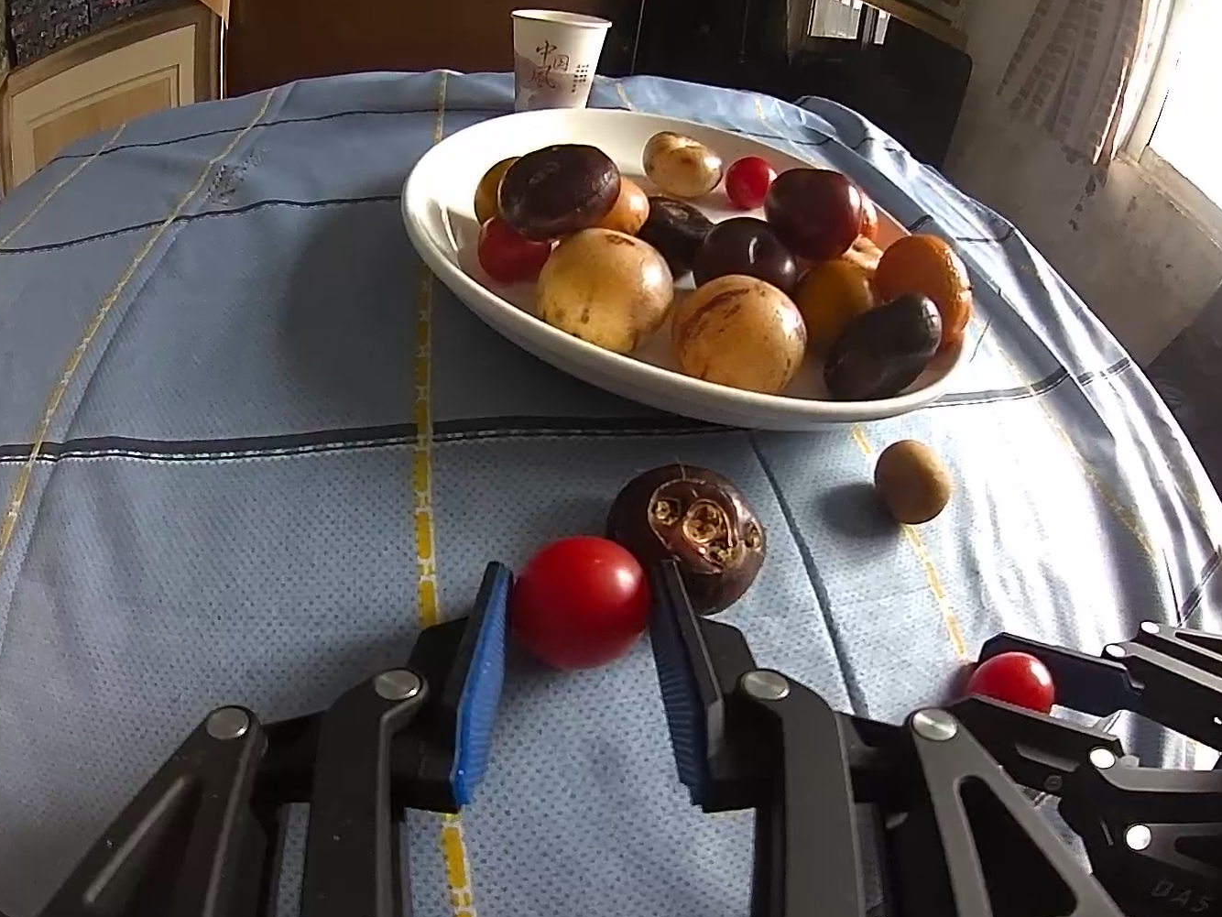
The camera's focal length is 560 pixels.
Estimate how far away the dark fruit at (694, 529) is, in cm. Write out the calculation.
True size ≈ 3.9 cm
Opposite edges: (634, 479), (753, 579)
Apparent size = √((753 - 634)² + (579 - 479)²) = 155 px
Distance from the camera = focal length × true size / apparent size = 560 × 3.9 / 155 = 14.1 cm
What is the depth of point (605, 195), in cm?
17.3
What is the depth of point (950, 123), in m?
1.124
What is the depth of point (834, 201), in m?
0.186
